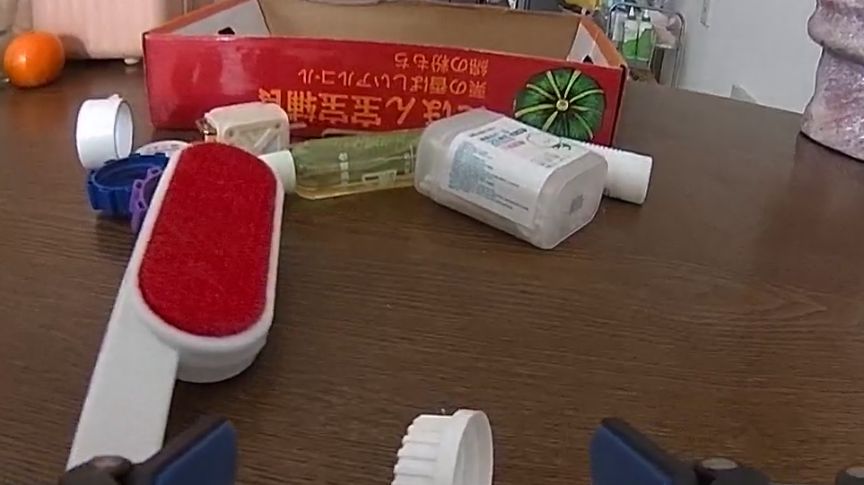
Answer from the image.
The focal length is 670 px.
- When grasped by the same hand, would the white ribbed cap seen at <448, 454> stick out less far from the fingers than the frosted white bottle seen at <497, 170>?
= yes
- Placing ten identical items end to end, which would make the longer row: ten of the white ribbed cap seen at <448, 454> or the frosted white bottle seen at <497, 170>?
= the frosted white bottle
